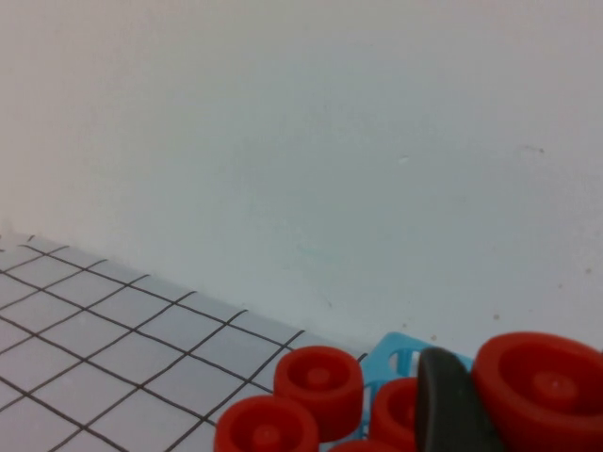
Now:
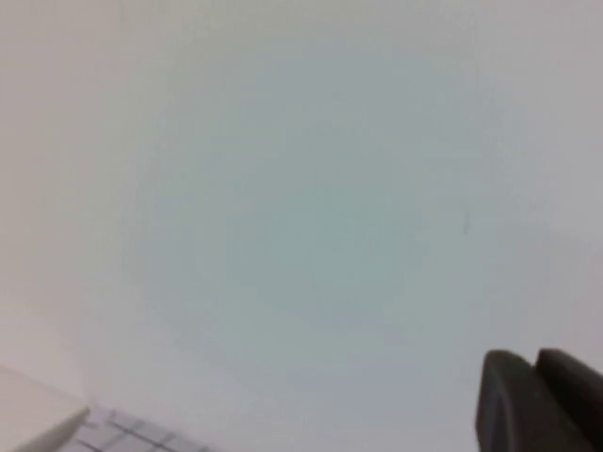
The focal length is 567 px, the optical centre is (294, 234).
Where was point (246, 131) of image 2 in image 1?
out of view
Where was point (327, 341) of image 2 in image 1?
[331, 107]
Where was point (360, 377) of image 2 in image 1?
[375, 159]
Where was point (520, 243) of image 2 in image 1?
out of view
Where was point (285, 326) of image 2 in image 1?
[269, 88]
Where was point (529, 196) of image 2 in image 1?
out of view
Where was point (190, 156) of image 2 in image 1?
out of view
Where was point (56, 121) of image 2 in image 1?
out of view
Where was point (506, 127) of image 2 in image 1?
out of view
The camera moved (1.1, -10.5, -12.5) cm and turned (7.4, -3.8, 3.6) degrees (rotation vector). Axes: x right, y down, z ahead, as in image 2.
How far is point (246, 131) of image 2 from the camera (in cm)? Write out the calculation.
In image 1: out of view, so can't triangulate
Depth: about 39.8 cm
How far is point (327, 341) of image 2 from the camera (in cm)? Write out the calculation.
In image 1: (331, 107)
Lens distortion: small
Without the rotation = (331, 107) rotated by (-7.4, 3.8, -3.6) degrees = (362, 178)
Parallax in y = 178 - 341 = -163 px
Pixels from centre = 178 - 234 = -56 px
Depth = (focal length * move down - pixels from centre * move ahead) / parallax = (567 * (-10.5) - (-56) * (-12.5)) / (-163) = (-5953.5 - 700) / (-163) = -6653.5 / (-163) = 40.8 cm
